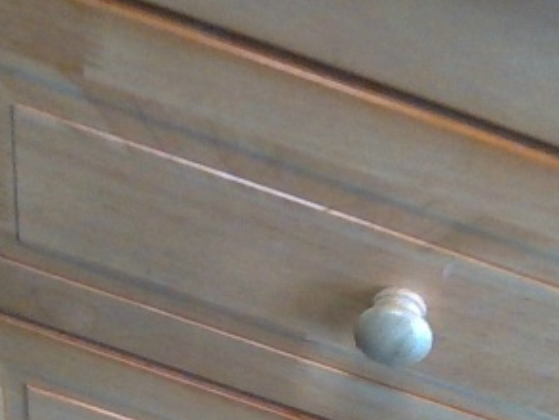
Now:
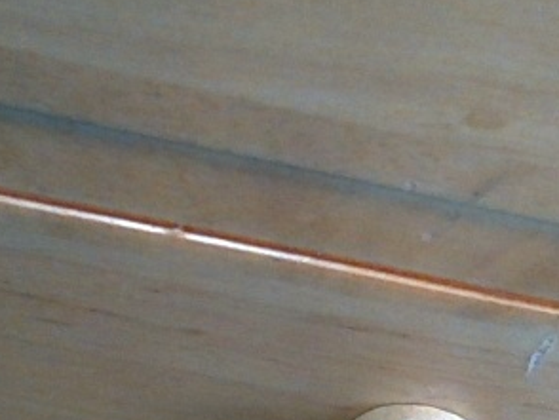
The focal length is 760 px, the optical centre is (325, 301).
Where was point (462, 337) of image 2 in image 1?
[421, 262]
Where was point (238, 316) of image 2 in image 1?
[341, 245]
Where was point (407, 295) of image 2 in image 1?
[402, 243]
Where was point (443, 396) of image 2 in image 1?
[412, 284]
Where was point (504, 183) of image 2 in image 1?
[434, 207]
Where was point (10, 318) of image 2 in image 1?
[259, 236]
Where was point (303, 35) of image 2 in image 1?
[377, 156]
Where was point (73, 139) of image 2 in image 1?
[302, 176]
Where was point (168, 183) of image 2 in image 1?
[328, 194]
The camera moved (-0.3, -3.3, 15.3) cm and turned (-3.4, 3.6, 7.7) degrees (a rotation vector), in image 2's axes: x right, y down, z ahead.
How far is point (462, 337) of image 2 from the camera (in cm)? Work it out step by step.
In image 1: (421, 262)
Lens distortion: small
Corrected for the turn = (421, 262) rotated by (3.4, -3.6, -7.7) degrees = (364, 208)
Parallax in y = 208 - 337 = -129 px
Pixels from centre = 208 - 301 = -93 px
Depth = (focal length · move down - pixels from centre · move ahead) / parallax = (760 · (-3.3) - (-93) · 15.3) / (-129) = (-2508 - (-1422.9)) / (-129) = -1085.1 / (-129) = 8.4 cm
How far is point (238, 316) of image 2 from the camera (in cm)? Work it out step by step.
In image 1: (341, 245)
Lens distortion: small
Corrected for the turn = (341, 245) rotated by (3.4, -3.6, -7.7) degrees = (283, 201)
Parallax in y = 201 - 316 = -115 px
Pixels from centre = 201 - 301 = -100 px
Depth = (focal length · move down - pixels from centre · move ahead) / parallax = (760 · (-3.3) - (-100) · 15.3) / (-115) = (-2508 - (-1530)) / (-115) = -978 / (-115) = 8.5 cm
